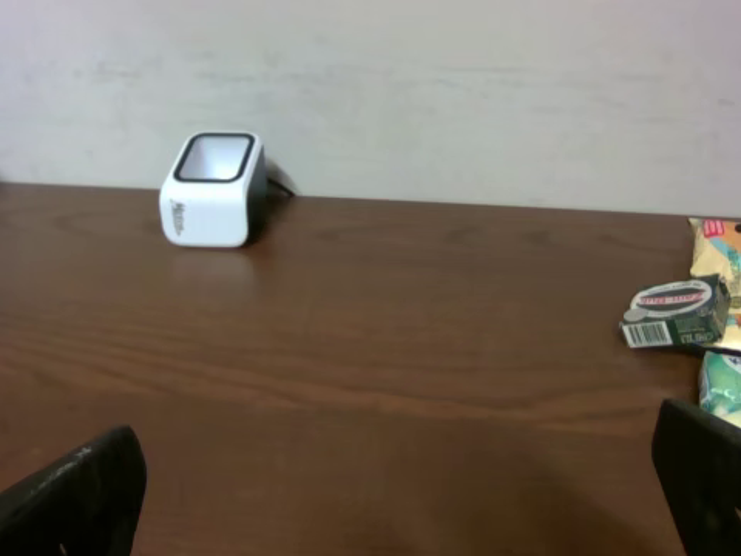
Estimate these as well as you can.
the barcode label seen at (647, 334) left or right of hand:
right
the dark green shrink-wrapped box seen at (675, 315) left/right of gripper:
right
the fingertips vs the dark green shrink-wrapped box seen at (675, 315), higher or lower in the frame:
lower
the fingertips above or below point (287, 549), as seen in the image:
above
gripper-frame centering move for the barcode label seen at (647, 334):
189 millimeters to the right; 117 millimeters down
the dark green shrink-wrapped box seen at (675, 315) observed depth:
345 millimeters
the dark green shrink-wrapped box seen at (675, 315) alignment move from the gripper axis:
200 millimeters to the right; 97 millimeters down
